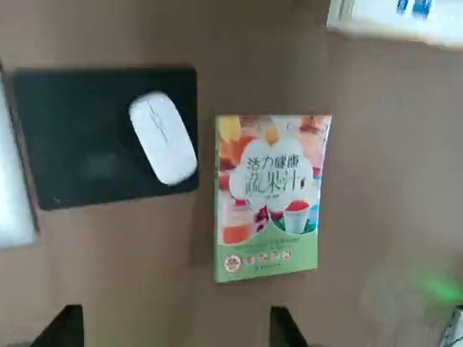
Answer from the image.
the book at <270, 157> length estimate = 24.1 centimeters.
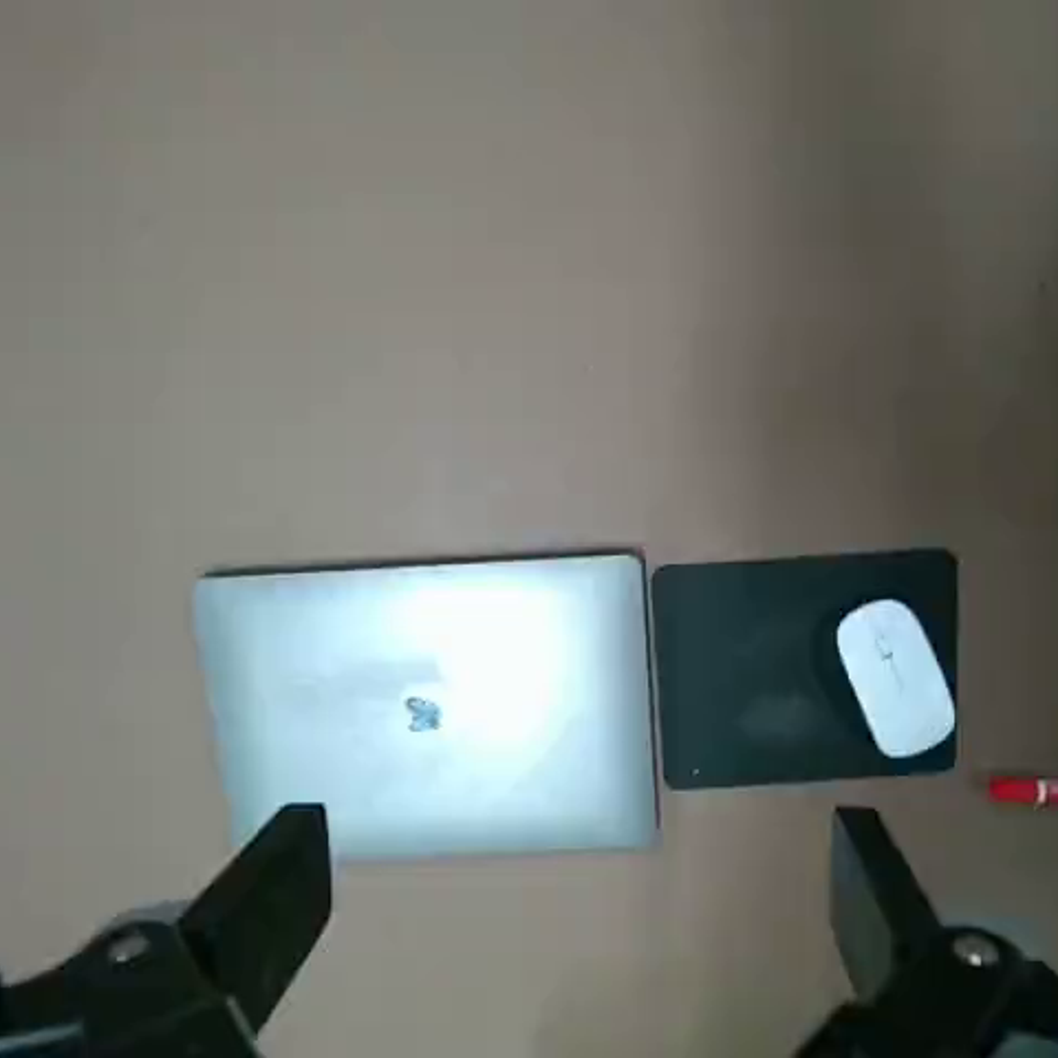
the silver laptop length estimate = 30.2 centimeters.
